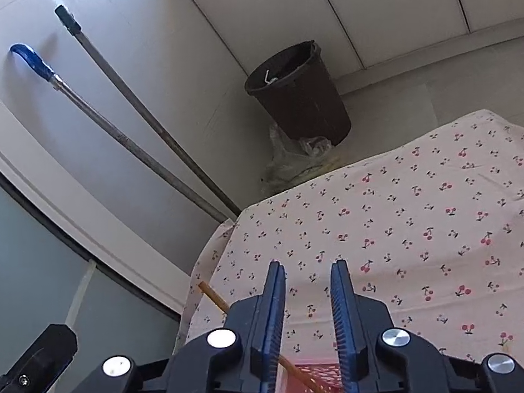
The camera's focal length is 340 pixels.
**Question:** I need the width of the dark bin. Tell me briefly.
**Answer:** Approximately 8 in.

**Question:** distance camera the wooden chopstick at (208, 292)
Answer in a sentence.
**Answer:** It's 11 in away.

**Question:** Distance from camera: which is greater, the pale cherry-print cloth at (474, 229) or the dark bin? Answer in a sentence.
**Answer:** It would be the dark bin.

